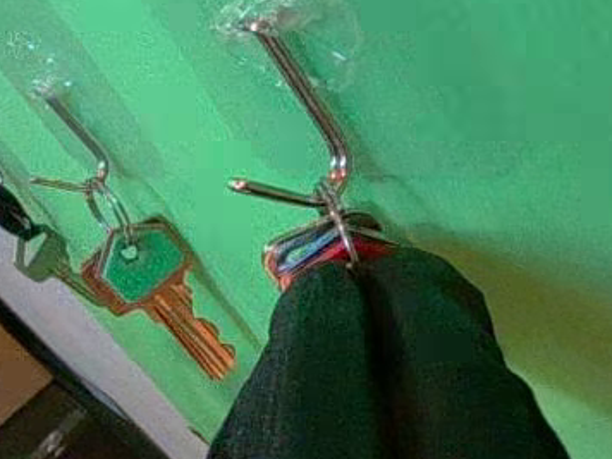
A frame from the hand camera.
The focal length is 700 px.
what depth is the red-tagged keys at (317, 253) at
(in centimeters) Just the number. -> 10.8
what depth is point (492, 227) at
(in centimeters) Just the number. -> 8.8
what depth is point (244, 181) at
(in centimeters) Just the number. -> 11.1
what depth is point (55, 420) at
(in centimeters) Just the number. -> 74.0
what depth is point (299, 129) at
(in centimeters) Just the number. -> 10.1
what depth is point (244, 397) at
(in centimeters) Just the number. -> 7.5
